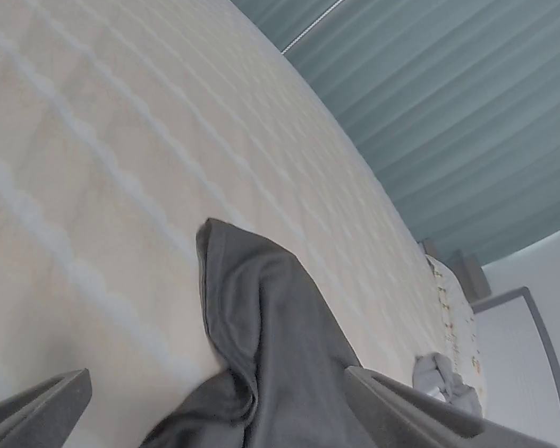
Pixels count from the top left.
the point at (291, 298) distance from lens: 25.5cm
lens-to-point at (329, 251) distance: 41.1cm
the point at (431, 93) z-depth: 121.5cm
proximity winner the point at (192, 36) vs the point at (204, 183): the point at (204, 183)
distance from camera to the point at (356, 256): 49.7cm
